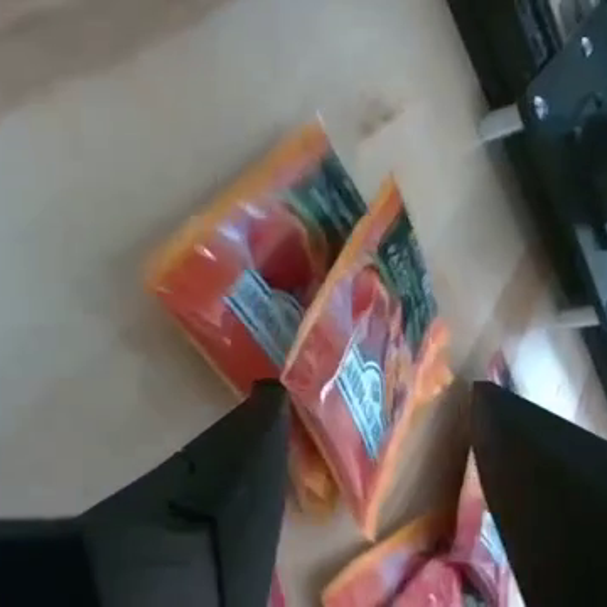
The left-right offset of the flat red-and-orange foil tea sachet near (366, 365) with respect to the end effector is 1 mm to the left.
